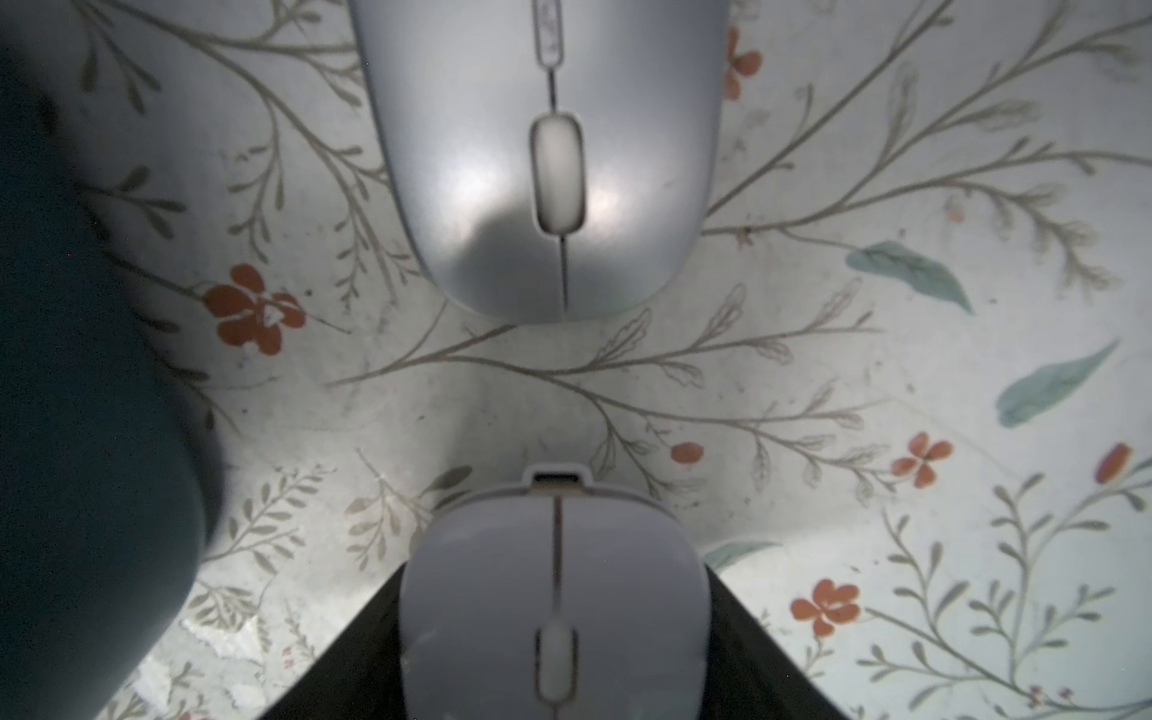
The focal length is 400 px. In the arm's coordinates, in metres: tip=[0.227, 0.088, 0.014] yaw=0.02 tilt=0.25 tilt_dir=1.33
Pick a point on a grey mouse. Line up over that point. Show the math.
Grey mouse: pixel (549, 108)
Where the gripper would land: (558, 550)
Offset right in the image ≈ -0.003 m
Offset up in the image ≈ 0.090 m
Image right, in the arm's axes = (cos(yaw), sin(yaw)) = (cos(0.02), sin(0.02)) = (1.000, 0.020)
Image up, in the arm's axes = (-sin(yaw), cos(yaw)) = (-0.020, 1.000)
Move = offset right × image right + offset up × image up = -0.003 × (1.000, 0.020) + 0.090 × (-0.020, 1.000) = (-0.005, 0.090) m
New position = tip + move = (0.227, 0.088) + (-0.005, 0.090) = (0.222, 0.178) m
Length of the move = √((-0.005)² + 0.090²) = 0.090 m
Lined up already (within 0.02 m)? 0.090 ≥ 0.02, so no
